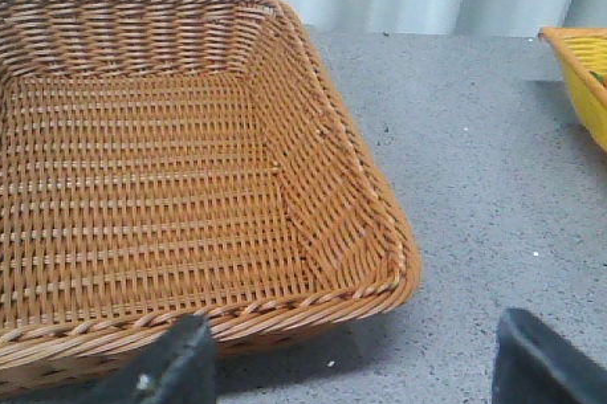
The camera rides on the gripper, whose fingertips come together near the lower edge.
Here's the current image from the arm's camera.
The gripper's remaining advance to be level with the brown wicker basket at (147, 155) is 0.308 m.
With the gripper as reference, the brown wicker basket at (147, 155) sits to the left.
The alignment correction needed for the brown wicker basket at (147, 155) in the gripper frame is 0.127 m to the left and 0.047 m down.
